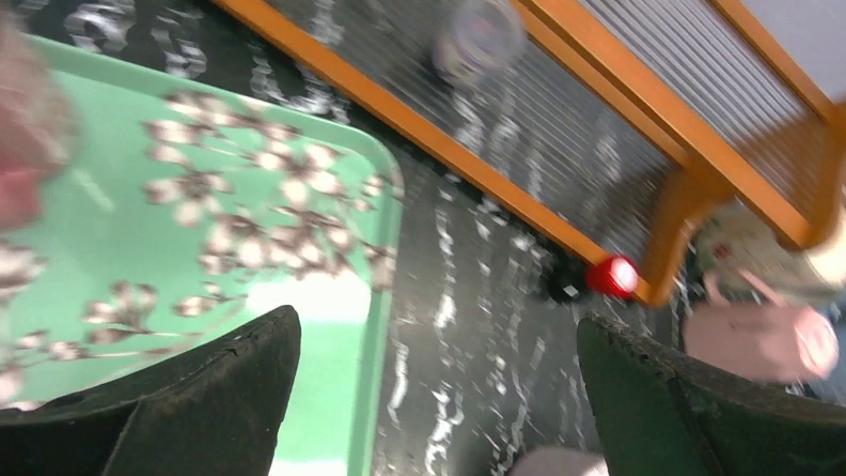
If this photo were placed immediately to the right of another photo, would the pink mug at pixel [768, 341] be closer to the join than to this photo's outer edge? no
If the gripper's lateral error is its position minus the pink mug's, with rightward positive in the camera view, is that error positive or negative? negative
